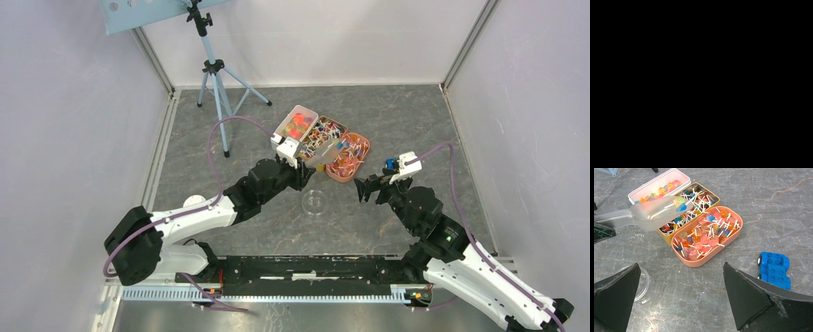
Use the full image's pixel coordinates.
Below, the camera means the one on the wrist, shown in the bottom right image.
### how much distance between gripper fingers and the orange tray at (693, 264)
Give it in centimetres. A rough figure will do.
I estimate 21 cm.

